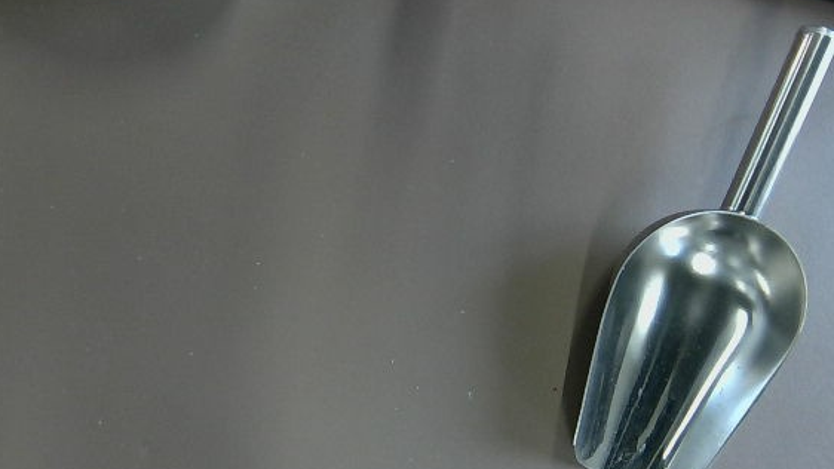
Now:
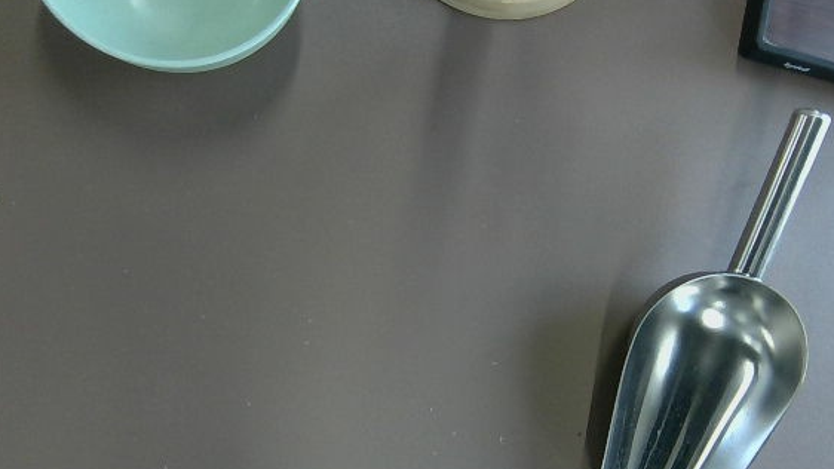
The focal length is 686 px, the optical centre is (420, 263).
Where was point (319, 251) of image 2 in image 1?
[268, 187]
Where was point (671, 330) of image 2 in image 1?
[657, 276]
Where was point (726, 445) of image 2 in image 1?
[714, 402]
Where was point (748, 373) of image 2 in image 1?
[741, 323]
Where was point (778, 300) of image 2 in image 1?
[776, 241]
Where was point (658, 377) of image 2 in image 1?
[641, 328]
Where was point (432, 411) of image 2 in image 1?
[394, 364]
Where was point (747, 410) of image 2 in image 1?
[738, 363]
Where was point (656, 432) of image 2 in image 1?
[639, 388]
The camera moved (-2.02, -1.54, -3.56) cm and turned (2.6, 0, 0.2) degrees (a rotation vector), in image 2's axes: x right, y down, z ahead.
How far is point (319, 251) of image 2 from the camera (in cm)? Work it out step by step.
Match in image 1: (268, 187)
Lens distortion: small
Without the rotation = (268, 187) rotated by (-2.6, 0, -0.2) degrees = (268, 219)
Shift in x = 268 - 319 = -51 px
Pixels from centre = 268 - 420 = -152 px
Depth = (focal length * move right - pixels from centre * move ahead) / shift = (686 * (-2.02) - (-152) * (-3.56)) / (-51) = (-1385.72 - 541.12) / (-51) = -1926.84 / (-51) = 37.8 cm
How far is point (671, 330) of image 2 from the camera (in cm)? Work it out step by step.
Match in image 1: (657, 276)
Lens distortion: small
Without the rotation = (657, 276) rotated by (-2.6, 0, -0.2) degrees = (658, 306)
Shift in y = 306 - 330 = -24 px
Pixels from centre = 306 - 263 = 43 px
Depth = (focal length * move down - pixels from centre * move ahead) / shift = (686 * (-1.54) - 43 * (-3.56)) / (-24) = (-1056.44 - (-153.08)) / (-24) = -903.36 / (-24) = 37.6 cm
